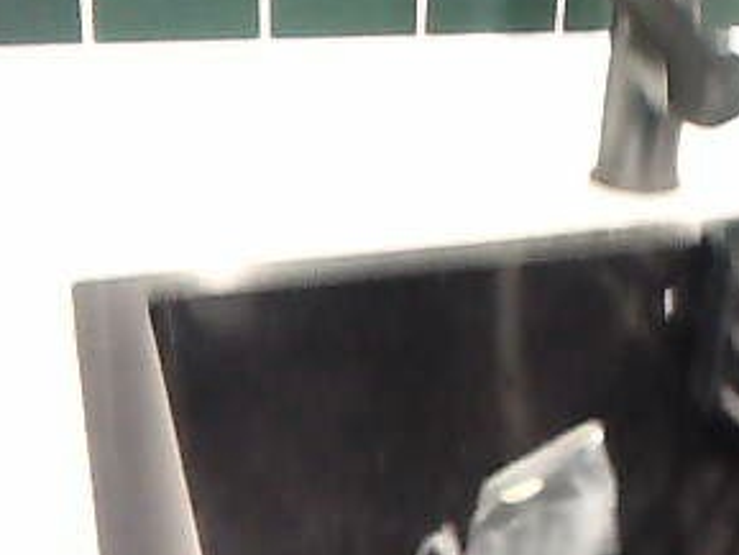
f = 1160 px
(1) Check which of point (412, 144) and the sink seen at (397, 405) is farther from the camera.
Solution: Point (412, 144).
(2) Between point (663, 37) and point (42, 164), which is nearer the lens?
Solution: Point (663, 37).
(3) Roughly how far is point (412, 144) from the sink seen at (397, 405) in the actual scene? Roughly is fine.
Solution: 15 centimeters.
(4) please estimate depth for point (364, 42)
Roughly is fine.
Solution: 57 centimeters.
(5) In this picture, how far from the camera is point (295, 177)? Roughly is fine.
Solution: 56 centimeters.
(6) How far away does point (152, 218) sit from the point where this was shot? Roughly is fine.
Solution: 51 centimeters.
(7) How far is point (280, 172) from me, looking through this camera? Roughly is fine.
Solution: 56 centimeters.
